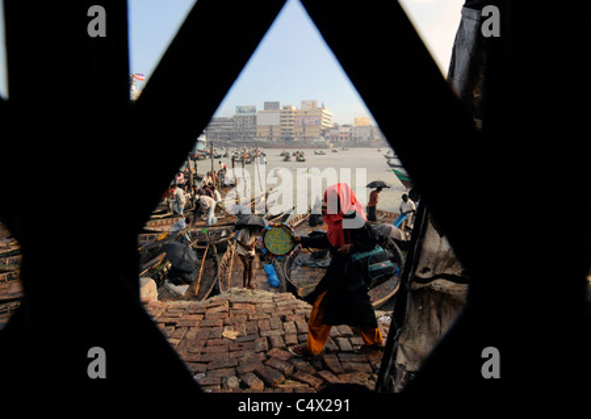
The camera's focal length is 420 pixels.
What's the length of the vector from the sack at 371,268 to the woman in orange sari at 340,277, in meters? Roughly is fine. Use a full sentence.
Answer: The vector from the sack at 371,268 to the woman in orange sari at 340,277 has a length of 0.28 m.
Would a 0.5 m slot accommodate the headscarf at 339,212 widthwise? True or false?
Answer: true
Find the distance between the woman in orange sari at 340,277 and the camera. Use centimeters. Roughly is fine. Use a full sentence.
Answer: The range from the camera to the woman in orange sari at 340,277 is 371 cm.
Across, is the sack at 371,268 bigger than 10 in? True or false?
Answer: true
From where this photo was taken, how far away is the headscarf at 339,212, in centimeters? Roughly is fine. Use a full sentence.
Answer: The headscarf at 339,212 sits 364 cm from the camera.
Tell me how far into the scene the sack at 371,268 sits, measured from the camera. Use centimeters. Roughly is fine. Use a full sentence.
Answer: From the lens, the sack at 371,268 is about 372 cm away.
